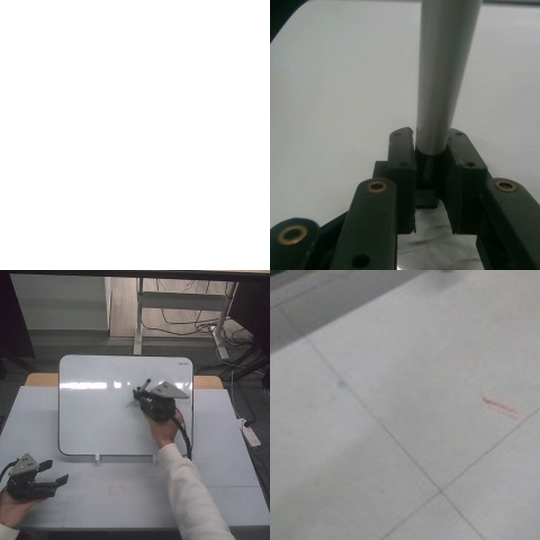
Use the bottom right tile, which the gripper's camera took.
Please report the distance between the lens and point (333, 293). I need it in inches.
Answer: 7.5 in
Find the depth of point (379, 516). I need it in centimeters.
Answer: 14.7 cm
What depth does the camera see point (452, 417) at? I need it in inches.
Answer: 6.8 in
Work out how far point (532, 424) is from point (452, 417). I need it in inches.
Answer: 1.2 in
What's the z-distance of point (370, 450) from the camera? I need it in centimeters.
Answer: 15.7 cm
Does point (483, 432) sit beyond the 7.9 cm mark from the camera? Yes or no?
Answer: Yes
